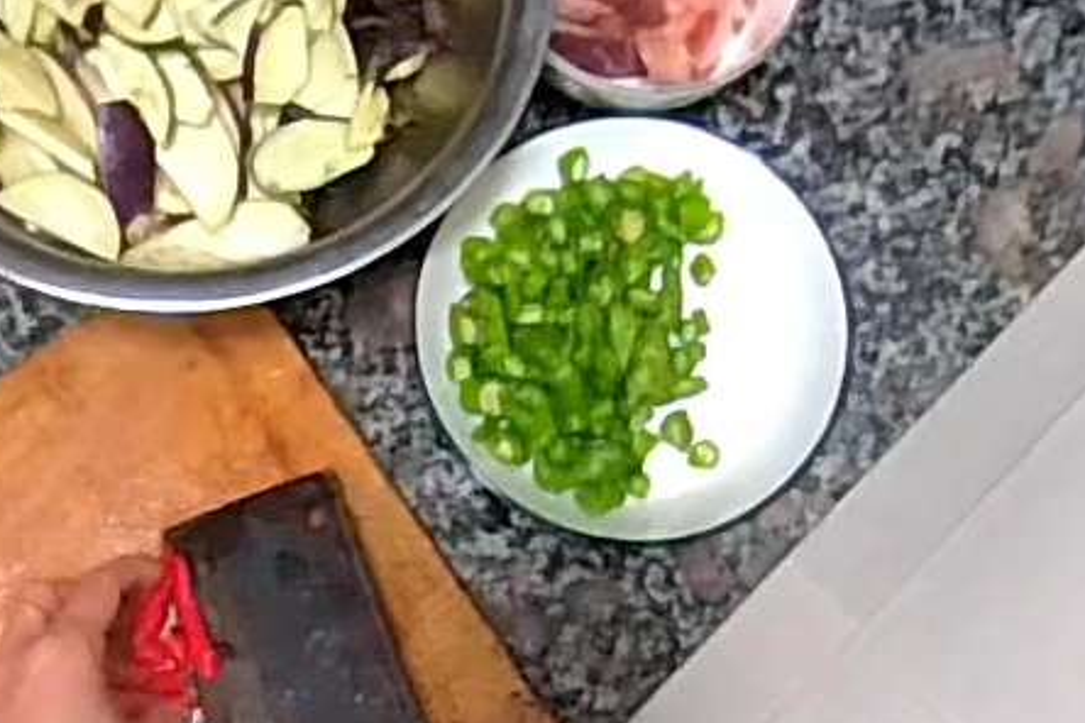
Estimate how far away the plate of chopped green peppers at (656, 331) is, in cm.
56.2
